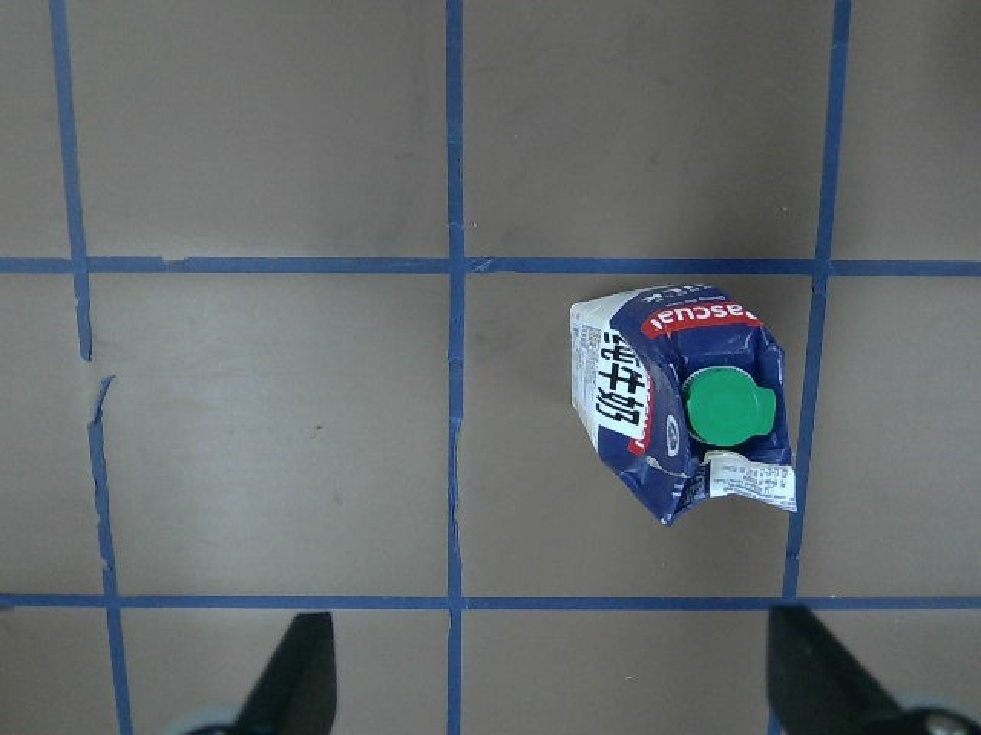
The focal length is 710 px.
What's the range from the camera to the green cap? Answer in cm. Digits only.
28.5
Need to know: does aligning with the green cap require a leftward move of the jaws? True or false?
False
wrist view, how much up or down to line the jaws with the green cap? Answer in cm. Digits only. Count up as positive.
3.0
